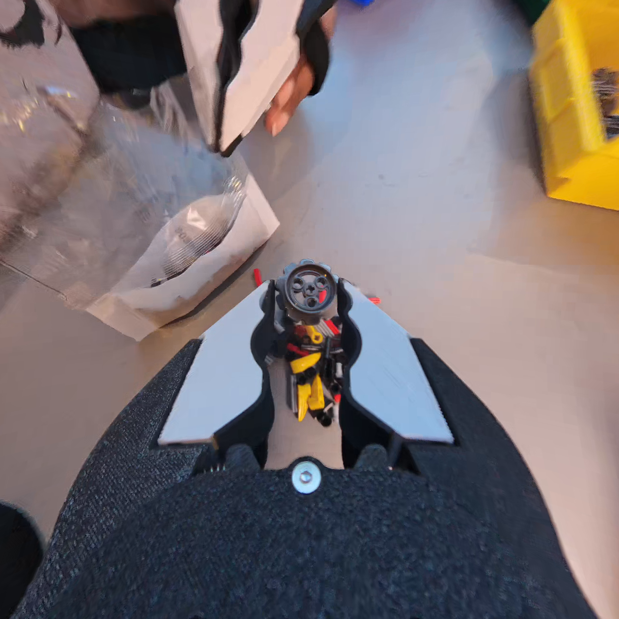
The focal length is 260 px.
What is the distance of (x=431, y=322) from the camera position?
0.199 meters

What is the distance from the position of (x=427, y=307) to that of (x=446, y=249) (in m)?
0.057

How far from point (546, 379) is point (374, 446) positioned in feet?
0.687

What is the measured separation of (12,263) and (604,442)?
1.142 ft

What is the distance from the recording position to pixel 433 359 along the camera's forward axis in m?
0.085

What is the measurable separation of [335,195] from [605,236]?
25.0 cm

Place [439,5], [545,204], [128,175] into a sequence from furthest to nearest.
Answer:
[439,5] → [545,204] → [128,175]

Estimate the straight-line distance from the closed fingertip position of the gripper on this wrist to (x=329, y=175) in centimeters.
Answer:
13.2

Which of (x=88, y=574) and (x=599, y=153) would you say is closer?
(x=88, y=574)

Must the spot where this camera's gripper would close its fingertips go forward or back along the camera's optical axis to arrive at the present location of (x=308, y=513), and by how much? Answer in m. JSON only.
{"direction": "back", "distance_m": 0.106}

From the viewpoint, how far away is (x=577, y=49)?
22.7 centimetres

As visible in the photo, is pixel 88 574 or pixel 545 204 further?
pixel 545 204

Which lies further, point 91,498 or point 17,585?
point 17,585

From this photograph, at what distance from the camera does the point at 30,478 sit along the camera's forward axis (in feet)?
0.487

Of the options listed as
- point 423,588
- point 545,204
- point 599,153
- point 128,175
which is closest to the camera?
point 423,588

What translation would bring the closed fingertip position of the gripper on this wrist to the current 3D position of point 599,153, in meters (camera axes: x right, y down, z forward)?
(0.212, -0.100, 0.038)

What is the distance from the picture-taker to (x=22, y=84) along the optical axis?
181 millimetres

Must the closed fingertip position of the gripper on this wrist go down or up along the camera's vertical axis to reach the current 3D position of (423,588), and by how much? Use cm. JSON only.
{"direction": "down", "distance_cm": 5.6}

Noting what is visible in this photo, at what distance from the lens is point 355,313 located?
0.108 m

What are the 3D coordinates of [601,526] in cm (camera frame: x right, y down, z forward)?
(18.7, 13.9, 16.7)

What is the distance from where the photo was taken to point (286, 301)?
0.477 ft

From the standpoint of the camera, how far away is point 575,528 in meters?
0.165

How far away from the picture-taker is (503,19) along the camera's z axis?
32.1 cm

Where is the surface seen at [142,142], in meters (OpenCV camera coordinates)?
(-0.069, -0.069, 0.107)

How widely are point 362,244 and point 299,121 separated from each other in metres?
0.139

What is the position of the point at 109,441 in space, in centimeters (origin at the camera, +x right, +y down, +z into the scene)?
(-4.7, 3.1, 6.1)

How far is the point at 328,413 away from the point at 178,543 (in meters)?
0.135
